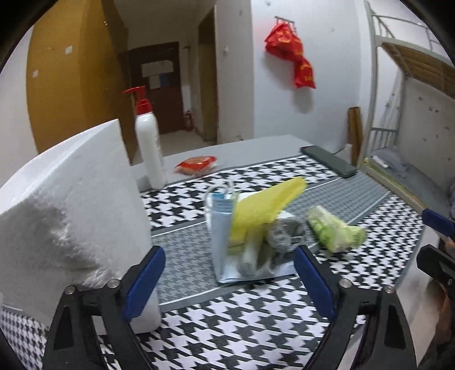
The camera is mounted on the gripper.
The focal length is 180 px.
The pump bottle stays put; to reach it, must the grey sock move farther from the camera or closer to it?
=> farther
Does moving the grey sock to where the red snack packet at pixel 196,165 is mean moving it farther from the camera or closer to the camera?
=> farther
When the houndstooth cloth at pixel 256,322 is moved to the pump bottle, does it go right or left in the photo?
=> left
Would you say the red snack packet at pixel 196,165 is farther from the viewer than the light blue mask pack, or closer to the viewer?
=> farther
